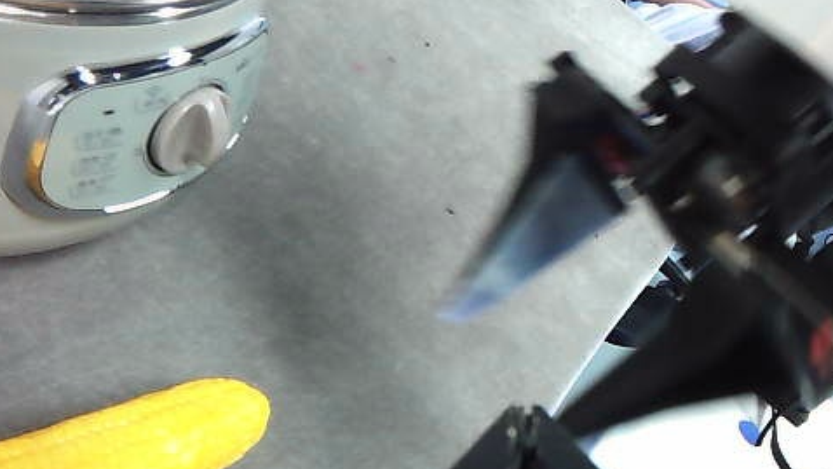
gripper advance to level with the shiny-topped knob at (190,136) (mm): 208
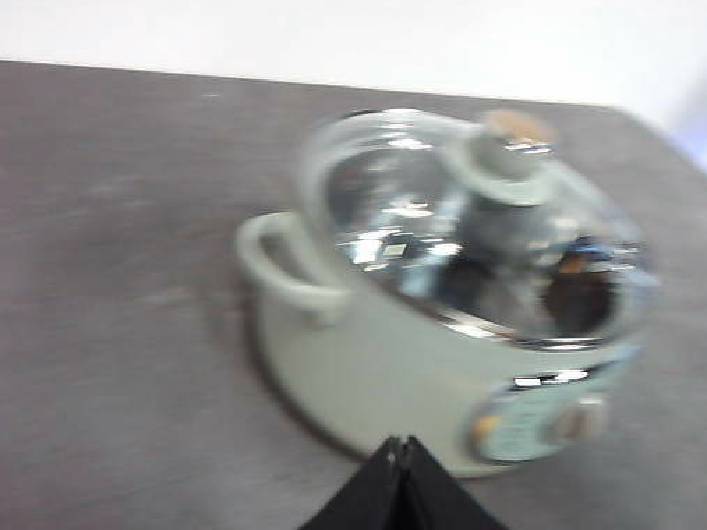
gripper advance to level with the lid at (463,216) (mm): 305
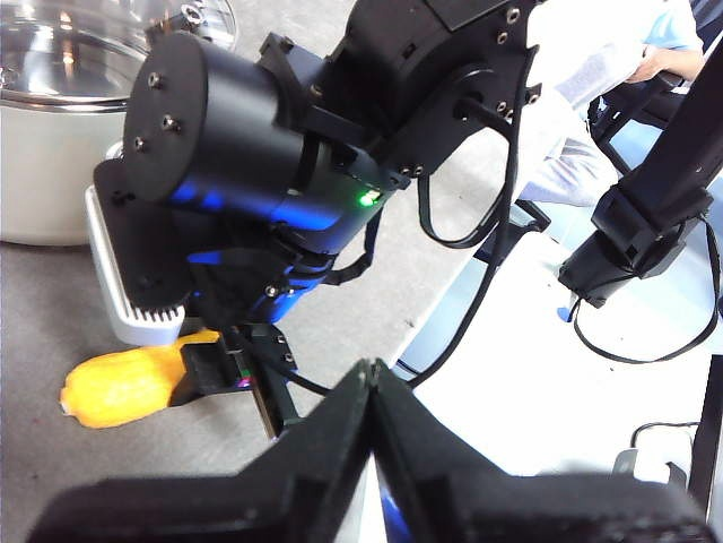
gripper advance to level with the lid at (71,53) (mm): 350
